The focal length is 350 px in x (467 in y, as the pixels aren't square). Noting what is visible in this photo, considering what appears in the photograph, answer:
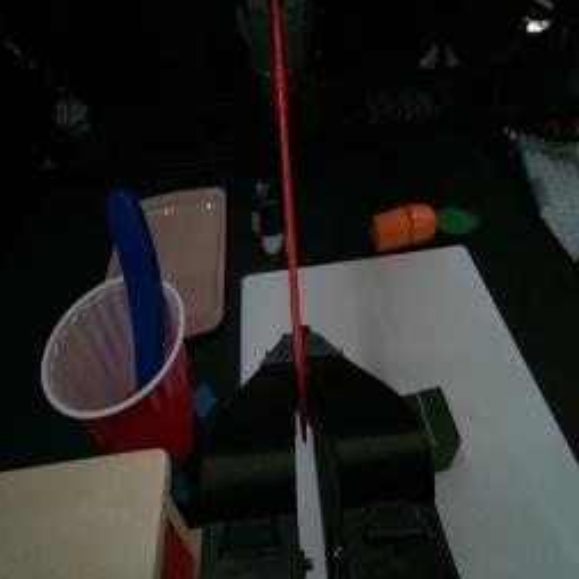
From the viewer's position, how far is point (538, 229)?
412 mm

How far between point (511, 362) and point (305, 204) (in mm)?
283

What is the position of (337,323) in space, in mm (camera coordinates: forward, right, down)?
(356, 48, 26)

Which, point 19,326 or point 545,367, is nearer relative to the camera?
point 545,367

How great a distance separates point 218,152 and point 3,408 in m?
0.39

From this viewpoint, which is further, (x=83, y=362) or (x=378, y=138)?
(x=378, y=138)

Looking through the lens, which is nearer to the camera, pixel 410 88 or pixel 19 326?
pixel 19 326

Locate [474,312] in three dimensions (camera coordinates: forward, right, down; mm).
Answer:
(348, 184, 17)

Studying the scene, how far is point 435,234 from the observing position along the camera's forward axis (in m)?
0.42

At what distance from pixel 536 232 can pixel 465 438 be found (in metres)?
0.24

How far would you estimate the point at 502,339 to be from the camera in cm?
32.8

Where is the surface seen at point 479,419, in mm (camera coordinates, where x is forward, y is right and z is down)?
(285, 155, 80)

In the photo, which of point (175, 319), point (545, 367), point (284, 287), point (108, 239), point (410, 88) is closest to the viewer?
point (175, 319)

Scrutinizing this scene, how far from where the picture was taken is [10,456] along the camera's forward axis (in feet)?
1.00

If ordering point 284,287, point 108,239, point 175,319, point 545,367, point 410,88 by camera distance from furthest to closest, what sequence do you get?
point 410,88, point 108,239, point 284,287, point 545,367, point 175,319

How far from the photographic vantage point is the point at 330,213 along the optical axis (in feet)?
1.54

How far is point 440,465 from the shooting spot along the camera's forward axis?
0.847ft

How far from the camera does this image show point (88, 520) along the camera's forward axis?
145 mm

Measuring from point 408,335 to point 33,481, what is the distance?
295 millimetres

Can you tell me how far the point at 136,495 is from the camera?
0.15m

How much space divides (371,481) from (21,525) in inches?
6.06

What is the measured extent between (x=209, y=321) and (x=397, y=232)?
21.9cm

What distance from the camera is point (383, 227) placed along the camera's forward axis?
39.7 cm
